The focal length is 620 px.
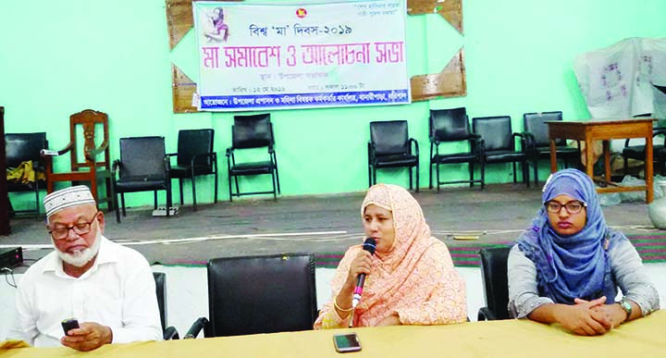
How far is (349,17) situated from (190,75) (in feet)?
5.75

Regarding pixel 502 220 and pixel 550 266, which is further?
pixel 502 220

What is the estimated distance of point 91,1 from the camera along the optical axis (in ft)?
20.6

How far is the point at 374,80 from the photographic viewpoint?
21.4 feet

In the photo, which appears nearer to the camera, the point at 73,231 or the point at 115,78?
the point at 73,231

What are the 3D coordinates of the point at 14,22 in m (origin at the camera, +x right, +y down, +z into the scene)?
(-3.21, -1.57, 6.25)

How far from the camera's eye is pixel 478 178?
668 centimetres

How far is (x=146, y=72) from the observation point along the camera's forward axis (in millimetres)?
6406

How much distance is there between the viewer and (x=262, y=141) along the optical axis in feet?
20.8

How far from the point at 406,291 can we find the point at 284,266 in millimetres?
499

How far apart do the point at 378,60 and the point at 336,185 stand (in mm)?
1392

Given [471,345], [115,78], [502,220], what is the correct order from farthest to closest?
1. [115,78]
2. [502,220]
3. [471,345]

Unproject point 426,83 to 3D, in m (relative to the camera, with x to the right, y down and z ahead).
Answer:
(0.99, -1.01, 6.56)

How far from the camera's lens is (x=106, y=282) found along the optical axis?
1.88 meters

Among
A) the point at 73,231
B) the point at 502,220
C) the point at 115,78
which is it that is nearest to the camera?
the point at 73,231

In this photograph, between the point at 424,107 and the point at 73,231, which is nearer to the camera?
the point at 73,231

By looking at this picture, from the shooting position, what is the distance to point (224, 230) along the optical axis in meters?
4.52

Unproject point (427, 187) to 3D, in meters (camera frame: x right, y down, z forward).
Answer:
(1.01, 0.09, 6.64)

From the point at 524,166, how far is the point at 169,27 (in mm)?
3866

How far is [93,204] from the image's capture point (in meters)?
1.89

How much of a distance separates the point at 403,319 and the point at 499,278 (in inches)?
24.4

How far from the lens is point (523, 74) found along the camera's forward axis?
6.64 meters

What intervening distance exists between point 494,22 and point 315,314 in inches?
204
